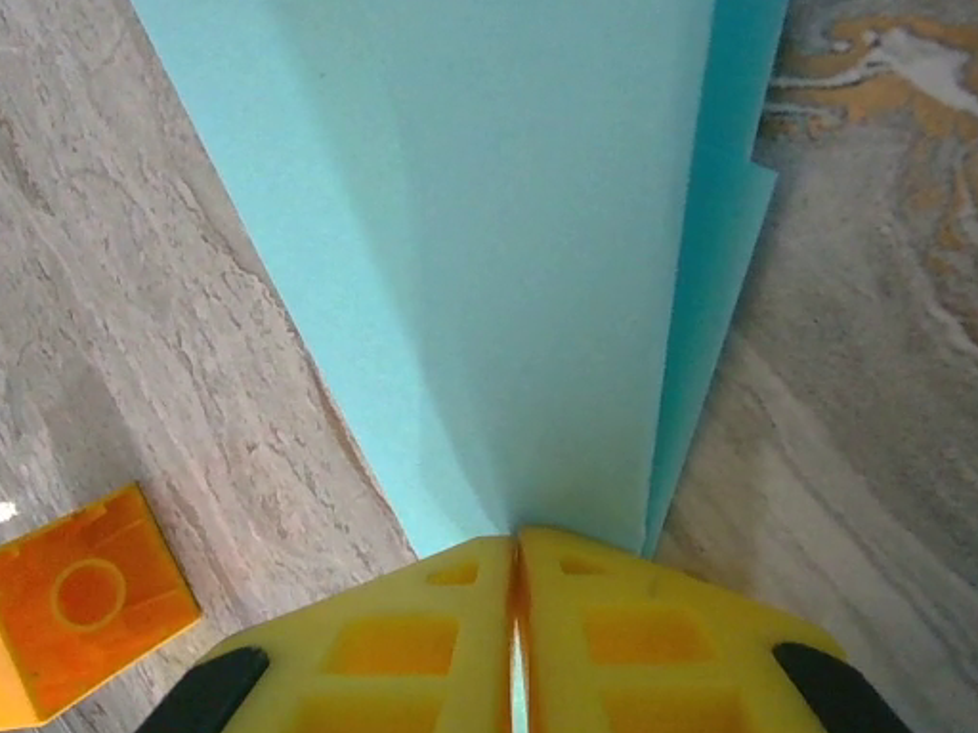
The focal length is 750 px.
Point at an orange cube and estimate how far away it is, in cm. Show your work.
Location: (62, 607)
Endpoints: (27, 535), (101, 683)
Size in the image = √((101 − 27)² + (683 − 535)²) = 165 px
Physical size ≈ 3.1 cm
Distance = focal length × physical size ÷ size in the image = 750 × 3.1 ÷ 165 = 14.1 cm
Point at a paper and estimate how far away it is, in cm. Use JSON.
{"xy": [430, 37], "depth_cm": 7.5}
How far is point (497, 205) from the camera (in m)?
0.08
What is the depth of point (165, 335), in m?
0.13
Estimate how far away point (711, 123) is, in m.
0.06
